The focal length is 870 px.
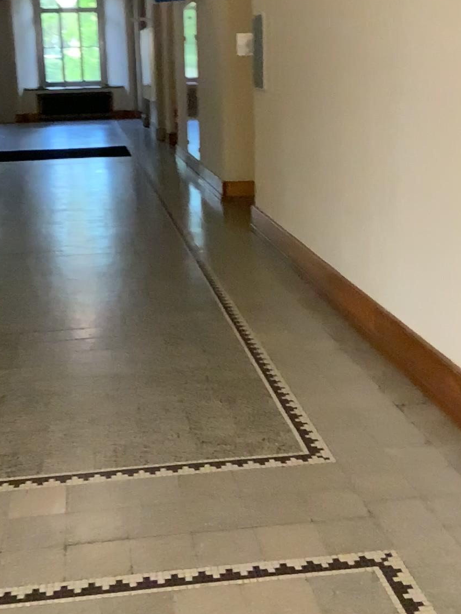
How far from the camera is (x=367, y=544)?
2.76 m

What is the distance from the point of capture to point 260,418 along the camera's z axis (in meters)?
3.73

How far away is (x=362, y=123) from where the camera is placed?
465 centimetres

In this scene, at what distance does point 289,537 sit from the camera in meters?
2.82

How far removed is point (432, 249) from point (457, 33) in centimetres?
94

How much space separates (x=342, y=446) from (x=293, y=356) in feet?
3.49

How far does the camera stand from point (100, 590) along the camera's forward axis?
2.55m

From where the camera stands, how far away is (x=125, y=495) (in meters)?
3.08

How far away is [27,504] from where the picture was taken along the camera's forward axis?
3032 millimetres

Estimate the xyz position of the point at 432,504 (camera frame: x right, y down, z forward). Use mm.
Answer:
(670, 652, 2995)

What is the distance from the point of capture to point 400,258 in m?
4.27

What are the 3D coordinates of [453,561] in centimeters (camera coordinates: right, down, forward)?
(65, 74, 266)

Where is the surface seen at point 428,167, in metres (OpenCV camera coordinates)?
(0.86, -0.61, 3.82)

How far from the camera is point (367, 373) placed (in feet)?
13.9
